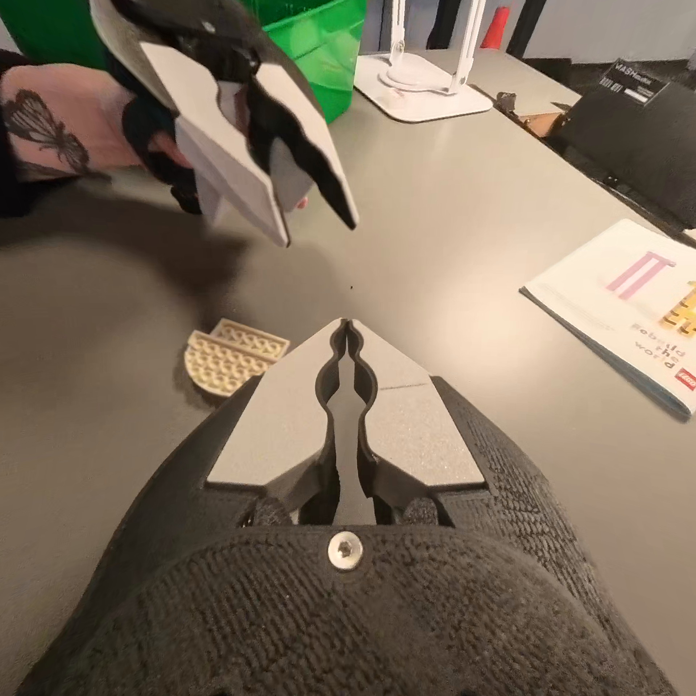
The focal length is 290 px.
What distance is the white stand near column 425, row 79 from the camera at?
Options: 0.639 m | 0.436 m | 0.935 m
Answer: 0.436 m
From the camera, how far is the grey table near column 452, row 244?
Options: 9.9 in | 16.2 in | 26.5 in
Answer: 9.9 in
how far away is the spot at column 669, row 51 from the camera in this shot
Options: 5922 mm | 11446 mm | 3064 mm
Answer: 3064 mm
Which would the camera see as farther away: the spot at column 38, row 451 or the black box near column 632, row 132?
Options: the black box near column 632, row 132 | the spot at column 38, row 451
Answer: the black box near column 632, row 132
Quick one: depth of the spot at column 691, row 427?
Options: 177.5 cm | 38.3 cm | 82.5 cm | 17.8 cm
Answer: 17.8 cm
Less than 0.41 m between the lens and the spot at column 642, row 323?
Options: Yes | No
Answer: Yes
